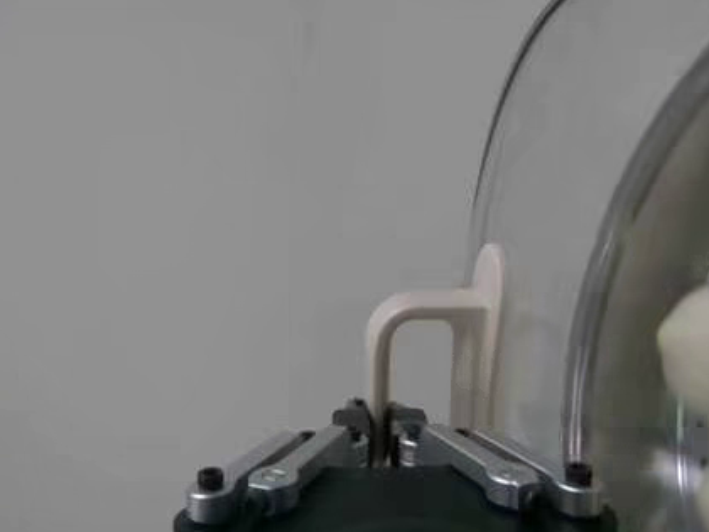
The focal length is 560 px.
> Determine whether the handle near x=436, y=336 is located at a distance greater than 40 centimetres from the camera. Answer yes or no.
Yes
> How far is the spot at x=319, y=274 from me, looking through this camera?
53.7 centimetres
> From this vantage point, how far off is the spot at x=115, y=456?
58.1 centimetres
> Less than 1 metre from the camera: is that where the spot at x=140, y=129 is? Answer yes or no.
Yes
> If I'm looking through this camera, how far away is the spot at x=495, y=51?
50.0 centimetres
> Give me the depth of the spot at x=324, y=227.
53.1 centimetres
